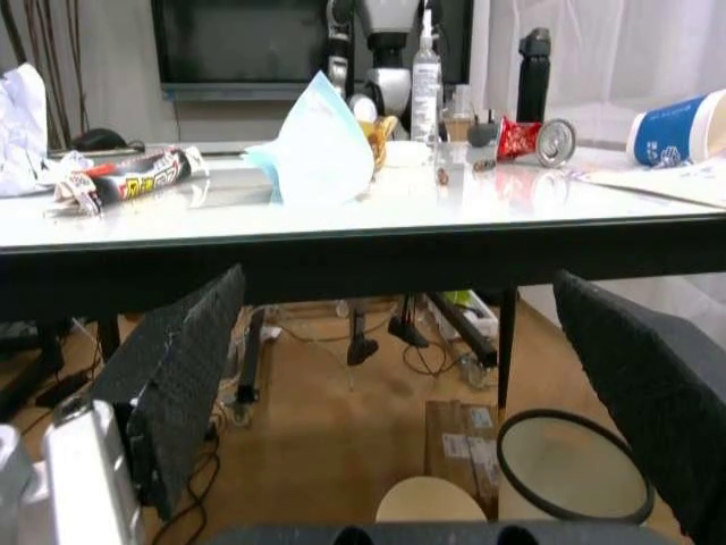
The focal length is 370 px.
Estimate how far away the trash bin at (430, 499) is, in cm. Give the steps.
Real size ≈ 19.7 cm
Edges: (382, 499), (473, 499)
Size in pixels = 473 - 382 = 91 px
Distance from the camera = focal length × real size / size in pixels = 370 × 19.7 / 91 = 80.1 cm
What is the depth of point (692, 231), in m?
0.317
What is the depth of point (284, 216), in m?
0.316
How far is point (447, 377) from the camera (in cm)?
163.9
